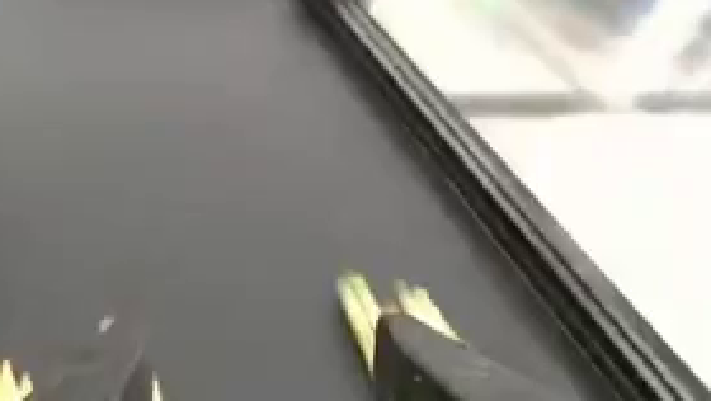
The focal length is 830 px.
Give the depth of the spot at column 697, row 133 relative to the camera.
2.883 m.
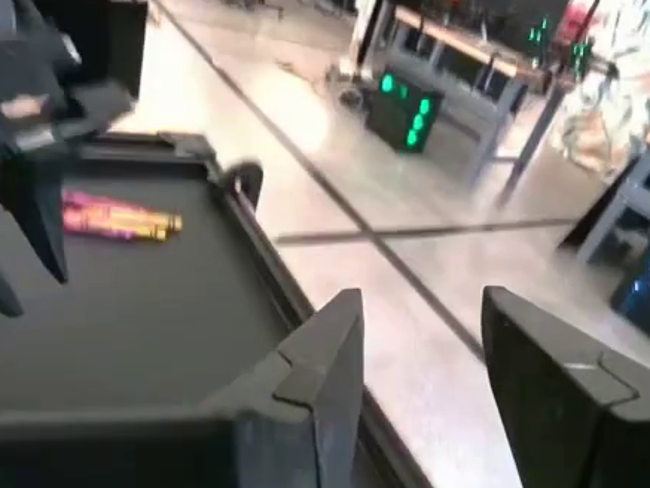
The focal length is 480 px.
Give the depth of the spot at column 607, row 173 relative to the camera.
4.190 m.
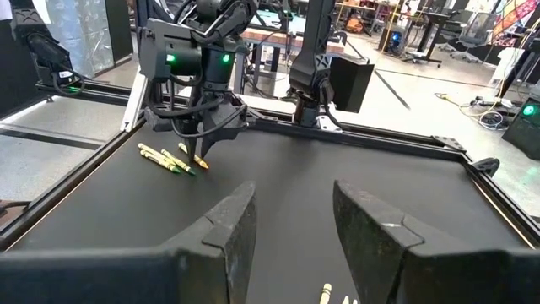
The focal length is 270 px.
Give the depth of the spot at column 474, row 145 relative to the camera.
2.710 m.
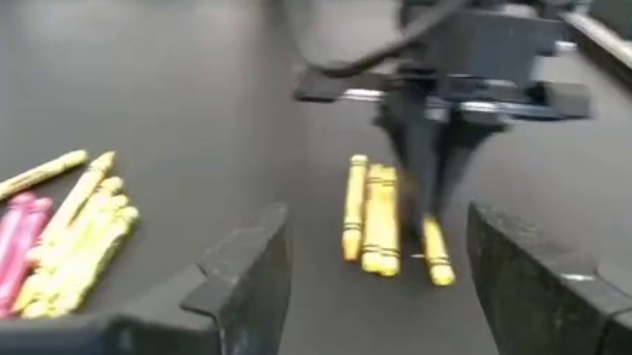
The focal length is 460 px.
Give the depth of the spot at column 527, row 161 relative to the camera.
0.362 m.
